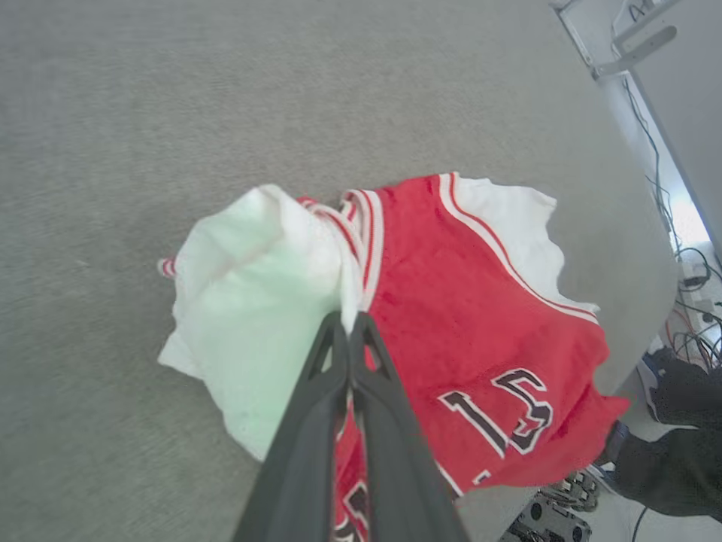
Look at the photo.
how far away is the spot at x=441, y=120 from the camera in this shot 313 mm
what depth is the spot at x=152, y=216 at 191 mm
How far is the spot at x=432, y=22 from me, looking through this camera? 352 mm
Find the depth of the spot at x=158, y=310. 184 mm
